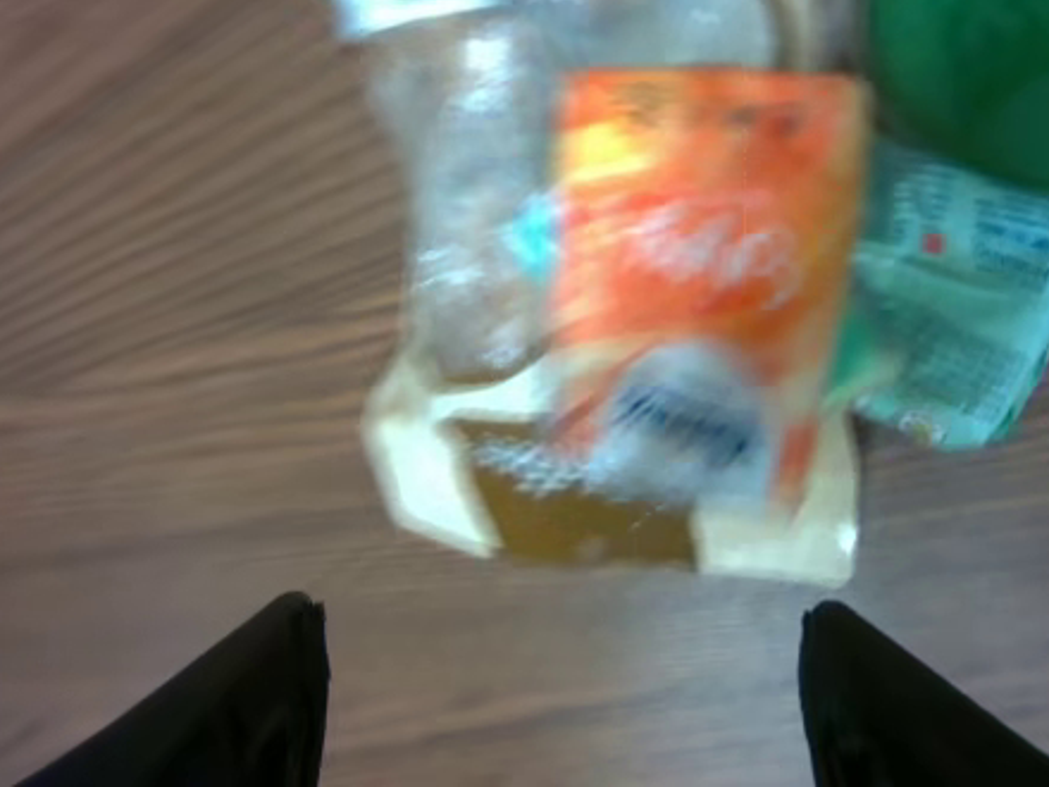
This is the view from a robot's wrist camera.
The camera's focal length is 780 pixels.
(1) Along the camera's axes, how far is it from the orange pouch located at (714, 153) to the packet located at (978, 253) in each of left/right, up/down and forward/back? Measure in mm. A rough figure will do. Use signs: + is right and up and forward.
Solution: (+68, -11, +44)
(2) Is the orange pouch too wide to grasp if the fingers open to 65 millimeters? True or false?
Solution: false
